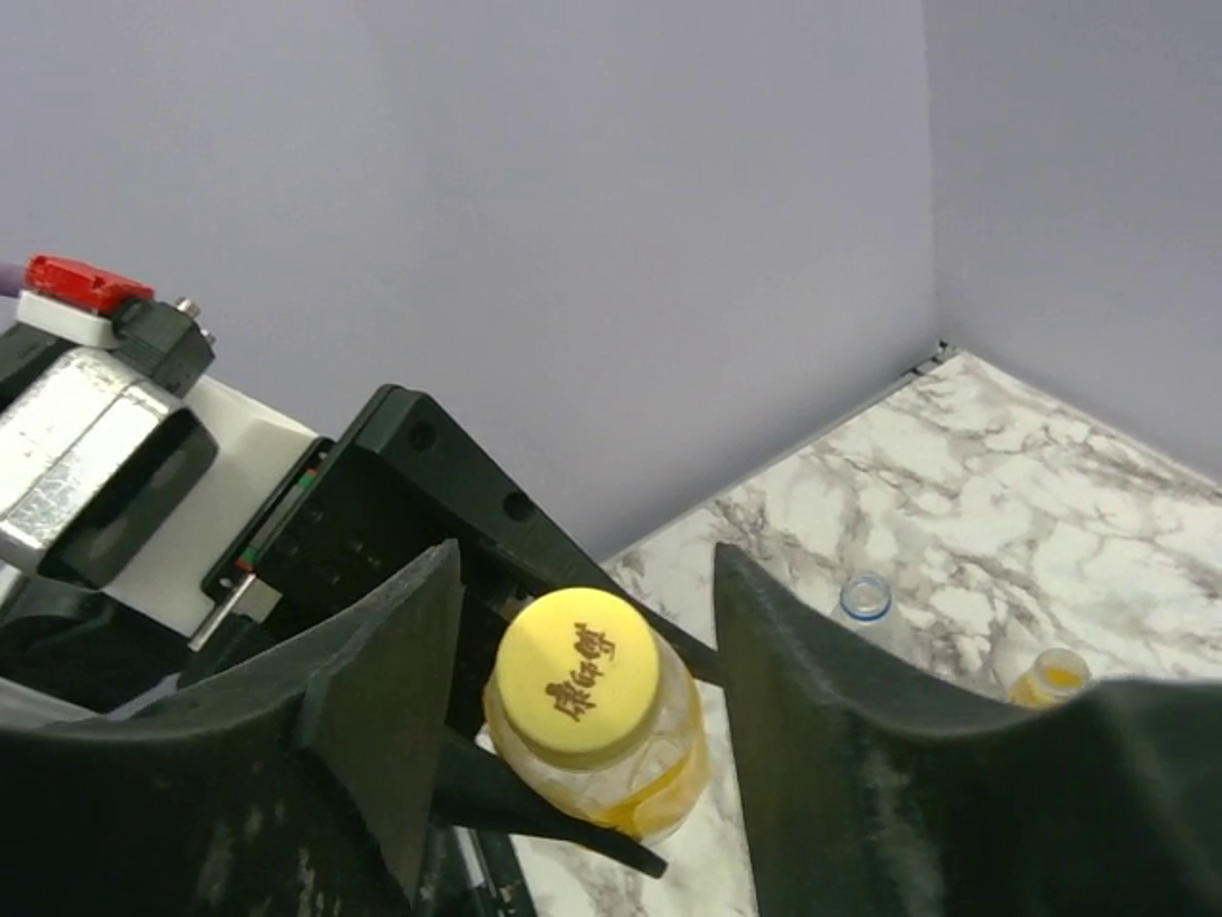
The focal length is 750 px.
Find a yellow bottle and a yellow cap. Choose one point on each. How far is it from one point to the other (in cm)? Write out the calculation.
Yellow bottle: pixel (592, 702), depth ≈ 16.0 cm
Yellow cap: pixel (579, 663), depth ≈ 16.2 cm
Difference across the image ≈ 0.8 cm
Depth difference = 16.2 - 16.0 = 0.2 cm
Straight-line distance = sqrt(difference across the image^2 + depth difference^2) = sqrt(0.8^2 + 0.2^2) = 0.8 cm
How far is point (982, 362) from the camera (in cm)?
88.1
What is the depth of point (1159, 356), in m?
0.675
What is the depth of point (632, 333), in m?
0.740
